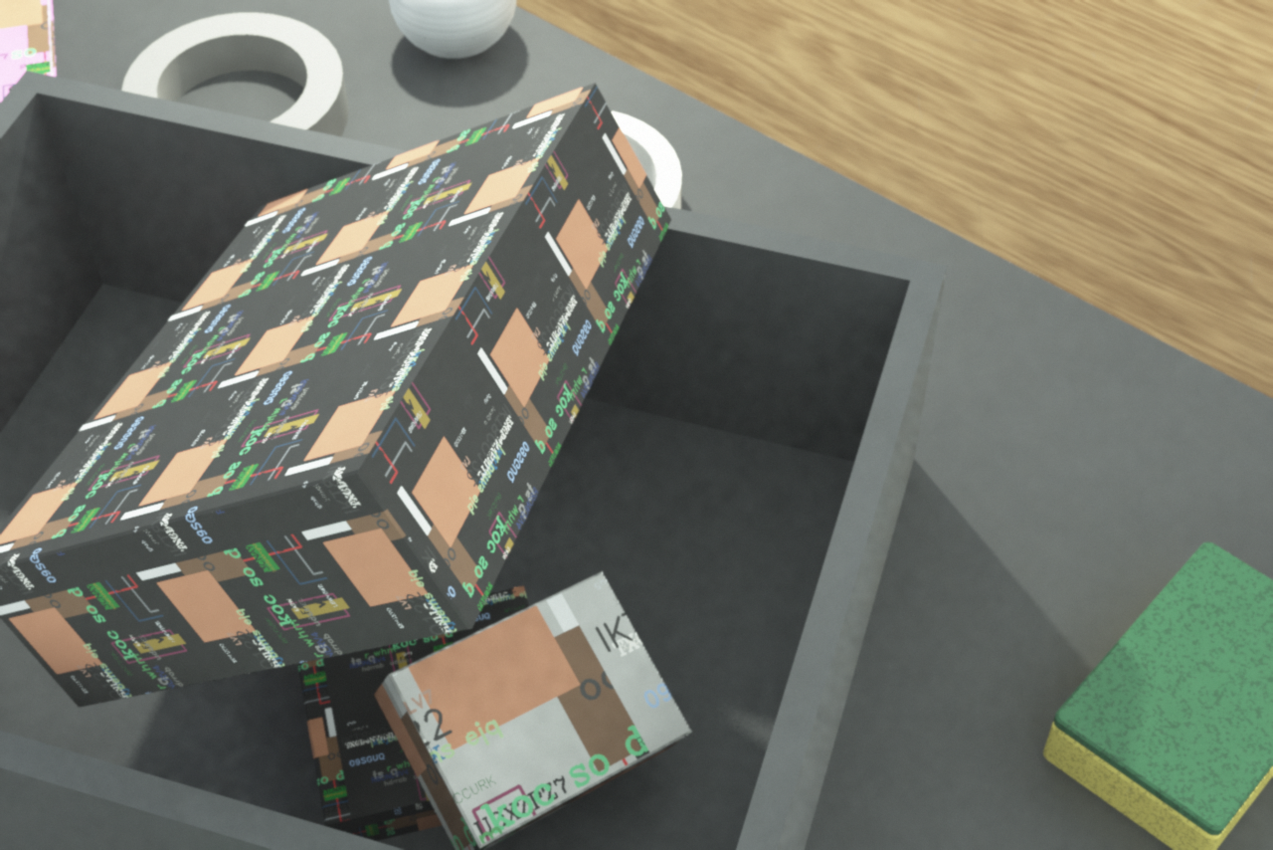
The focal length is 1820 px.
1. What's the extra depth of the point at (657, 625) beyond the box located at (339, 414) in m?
The point at (657, 625) is farther by 0.190 m.
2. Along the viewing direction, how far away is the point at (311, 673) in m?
Roughly 0.698 m from the viewpoint.
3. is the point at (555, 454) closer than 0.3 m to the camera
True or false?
False.
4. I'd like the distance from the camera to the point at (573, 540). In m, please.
Depth: 0.764 m.
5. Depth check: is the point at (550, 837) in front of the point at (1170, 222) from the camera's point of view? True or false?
True.
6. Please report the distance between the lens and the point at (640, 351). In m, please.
I'd say 0.777 m.
